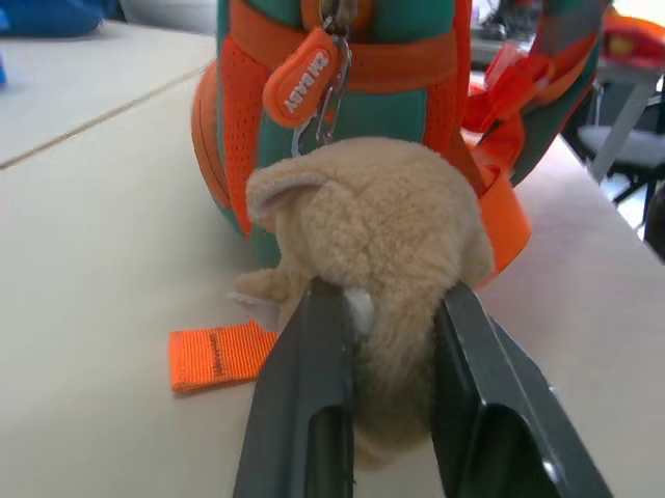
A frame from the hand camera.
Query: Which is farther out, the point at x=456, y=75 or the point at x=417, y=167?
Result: point at x=456, y=75
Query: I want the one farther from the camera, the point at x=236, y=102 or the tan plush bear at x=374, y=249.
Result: point at x=236, y=102
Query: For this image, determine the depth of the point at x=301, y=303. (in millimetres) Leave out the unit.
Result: 72
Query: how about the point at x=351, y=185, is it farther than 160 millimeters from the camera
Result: No.
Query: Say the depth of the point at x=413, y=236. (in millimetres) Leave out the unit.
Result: 75
